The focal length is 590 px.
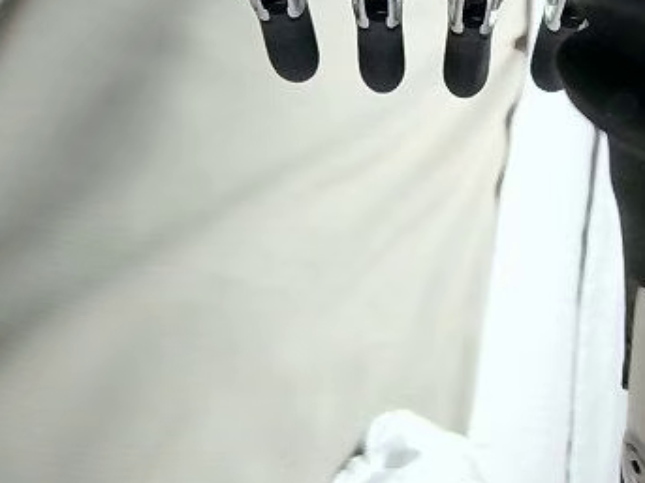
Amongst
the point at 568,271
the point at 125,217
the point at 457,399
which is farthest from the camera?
the point at 568,271

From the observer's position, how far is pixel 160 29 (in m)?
0.411

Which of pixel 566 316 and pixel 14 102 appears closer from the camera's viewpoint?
pixel 14 102

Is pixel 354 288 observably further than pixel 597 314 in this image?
No

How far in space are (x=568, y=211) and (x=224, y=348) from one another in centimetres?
66.2

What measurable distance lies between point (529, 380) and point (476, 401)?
169mm

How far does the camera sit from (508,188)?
2.201ft

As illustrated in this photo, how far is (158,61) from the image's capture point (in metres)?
0.406

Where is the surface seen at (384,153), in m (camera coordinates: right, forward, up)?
(0.052, 0.483, 0.075)

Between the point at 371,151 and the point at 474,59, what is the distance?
11.99 inches

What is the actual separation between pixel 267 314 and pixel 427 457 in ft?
0.730

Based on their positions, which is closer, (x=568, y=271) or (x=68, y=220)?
(x=68, y=220)

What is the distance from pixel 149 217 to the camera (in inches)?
15.01

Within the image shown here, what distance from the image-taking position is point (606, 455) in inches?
40.69

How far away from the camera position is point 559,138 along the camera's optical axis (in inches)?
31.69

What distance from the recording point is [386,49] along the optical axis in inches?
6.66

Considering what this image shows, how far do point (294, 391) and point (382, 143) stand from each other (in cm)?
20.5

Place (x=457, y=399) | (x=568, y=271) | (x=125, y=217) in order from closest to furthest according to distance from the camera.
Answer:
(x=125, y=217), (x=457, y=399), (x=568, y=271)

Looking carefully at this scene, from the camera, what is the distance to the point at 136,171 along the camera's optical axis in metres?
0.388

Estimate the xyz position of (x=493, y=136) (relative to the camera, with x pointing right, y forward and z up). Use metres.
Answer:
(0.191, 0.629, 0.119)

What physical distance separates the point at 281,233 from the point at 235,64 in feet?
0.393

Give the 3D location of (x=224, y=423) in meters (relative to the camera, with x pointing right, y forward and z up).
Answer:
(-0.059, 0.393, -0.114)

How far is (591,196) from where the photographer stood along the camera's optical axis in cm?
95.4
